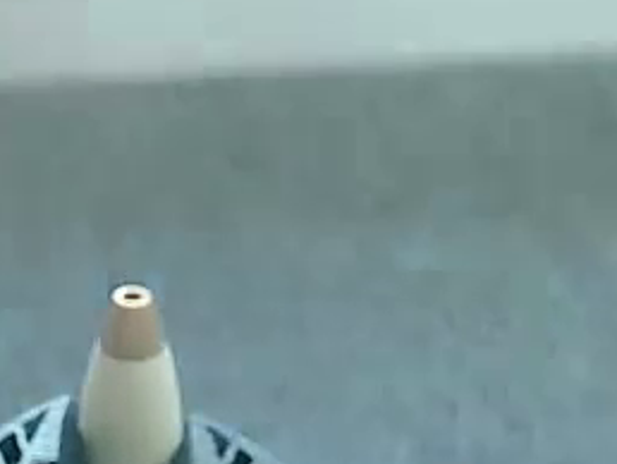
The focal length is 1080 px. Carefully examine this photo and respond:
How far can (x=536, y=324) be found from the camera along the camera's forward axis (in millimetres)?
389

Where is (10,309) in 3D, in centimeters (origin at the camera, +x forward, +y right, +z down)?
(45.3, -12.8, 3.4)

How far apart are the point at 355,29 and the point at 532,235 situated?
137mm

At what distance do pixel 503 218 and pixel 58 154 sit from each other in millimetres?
220

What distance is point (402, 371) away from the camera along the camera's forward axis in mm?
387

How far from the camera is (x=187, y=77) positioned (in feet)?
1.770

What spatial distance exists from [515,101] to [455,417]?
0.524ft

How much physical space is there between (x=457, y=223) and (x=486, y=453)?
0.341 ft

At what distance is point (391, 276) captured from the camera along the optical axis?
41.9cm

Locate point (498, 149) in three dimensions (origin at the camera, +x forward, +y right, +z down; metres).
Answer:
(0.453, 0.077, -0.034)

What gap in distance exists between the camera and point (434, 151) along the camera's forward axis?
1.511 feet

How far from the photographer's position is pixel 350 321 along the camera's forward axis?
16.06 inches

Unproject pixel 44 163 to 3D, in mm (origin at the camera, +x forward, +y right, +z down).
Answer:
(519, -129, -34)

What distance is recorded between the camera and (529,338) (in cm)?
38.5

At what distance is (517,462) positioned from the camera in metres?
0.353

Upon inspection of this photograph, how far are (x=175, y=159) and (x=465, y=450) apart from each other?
0.207 meters

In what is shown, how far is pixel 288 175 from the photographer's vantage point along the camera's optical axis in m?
0.472

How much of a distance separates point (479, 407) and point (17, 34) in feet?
1.029
